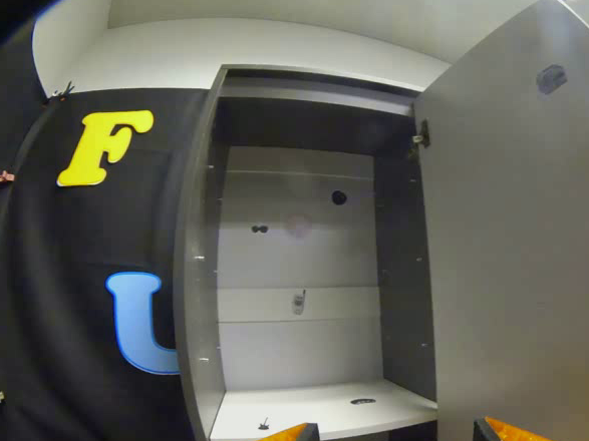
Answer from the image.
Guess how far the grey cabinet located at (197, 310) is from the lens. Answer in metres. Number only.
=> 0.437
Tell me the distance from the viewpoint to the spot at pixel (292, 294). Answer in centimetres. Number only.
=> 68.0
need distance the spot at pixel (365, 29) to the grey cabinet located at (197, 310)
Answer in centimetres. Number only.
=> 191.6
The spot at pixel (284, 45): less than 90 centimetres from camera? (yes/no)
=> No.
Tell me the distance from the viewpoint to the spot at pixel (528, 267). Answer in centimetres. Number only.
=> 25.6
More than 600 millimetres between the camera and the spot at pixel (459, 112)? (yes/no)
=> No.
